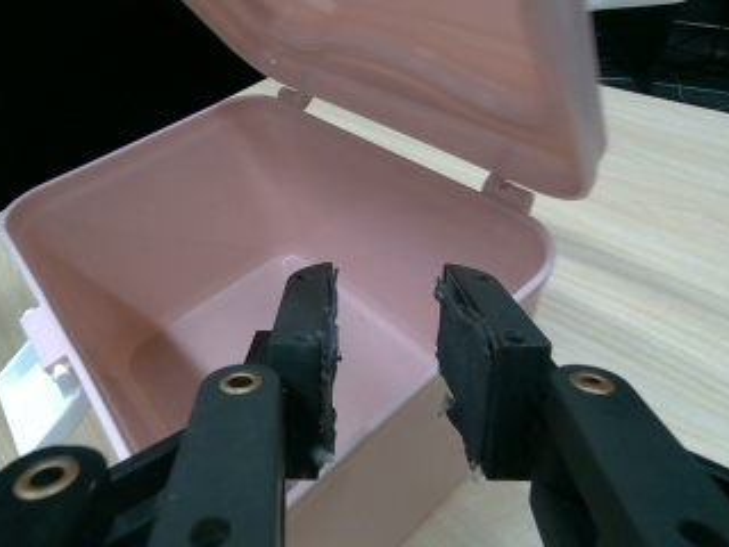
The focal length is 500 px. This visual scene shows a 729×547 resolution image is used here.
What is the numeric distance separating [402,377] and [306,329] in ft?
0.72

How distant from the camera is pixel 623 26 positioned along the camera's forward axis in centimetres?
164.7

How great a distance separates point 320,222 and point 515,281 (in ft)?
0.51

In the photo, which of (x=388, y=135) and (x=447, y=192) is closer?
(x=447, y=192)

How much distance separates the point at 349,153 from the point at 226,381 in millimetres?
211

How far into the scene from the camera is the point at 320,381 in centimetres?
7.5

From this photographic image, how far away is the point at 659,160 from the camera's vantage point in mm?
418

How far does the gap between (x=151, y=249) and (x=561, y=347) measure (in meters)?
0.25

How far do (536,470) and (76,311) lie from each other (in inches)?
10.44

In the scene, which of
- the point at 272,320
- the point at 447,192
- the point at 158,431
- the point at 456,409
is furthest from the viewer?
the point at 272,320

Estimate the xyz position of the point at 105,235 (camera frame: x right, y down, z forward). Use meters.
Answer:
(-0.145, -0.021, 0.271)

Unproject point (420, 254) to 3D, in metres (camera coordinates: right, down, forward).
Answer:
(0.029, -0.010, 0.263)

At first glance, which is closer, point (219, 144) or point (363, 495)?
point (363, 495)

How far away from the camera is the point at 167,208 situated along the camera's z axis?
0.29 m

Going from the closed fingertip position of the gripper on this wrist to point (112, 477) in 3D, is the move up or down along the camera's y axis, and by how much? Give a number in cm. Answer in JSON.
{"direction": "down", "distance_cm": 2.0}

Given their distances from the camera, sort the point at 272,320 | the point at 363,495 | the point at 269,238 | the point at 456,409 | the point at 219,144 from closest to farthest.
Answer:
the point at 456,409, the point at 363,495, the point at 219,144, the point at 272,320, the point at 269,238

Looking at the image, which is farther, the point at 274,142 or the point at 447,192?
the point at 274,142

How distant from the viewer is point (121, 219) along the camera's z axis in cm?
27.4

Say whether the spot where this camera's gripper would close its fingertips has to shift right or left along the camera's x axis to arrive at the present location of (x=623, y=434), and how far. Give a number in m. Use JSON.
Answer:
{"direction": "right", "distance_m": 0.027}

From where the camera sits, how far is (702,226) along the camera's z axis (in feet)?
1.17

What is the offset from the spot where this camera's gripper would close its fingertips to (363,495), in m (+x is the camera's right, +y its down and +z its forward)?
(-0.005, 0.064, 0.045)

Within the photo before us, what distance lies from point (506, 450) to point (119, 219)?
0.26 metres

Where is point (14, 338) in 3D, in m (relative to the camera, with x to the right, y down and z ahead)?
(-0.253, 0.047, 0.346)

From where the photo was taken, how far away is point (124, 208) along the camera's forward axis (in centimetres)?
27.3

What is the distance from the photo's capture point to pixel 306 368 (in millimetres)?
74

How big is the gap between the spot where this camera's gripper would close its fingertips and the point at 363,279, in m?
0.21

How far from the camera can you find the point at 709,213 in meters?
0.37
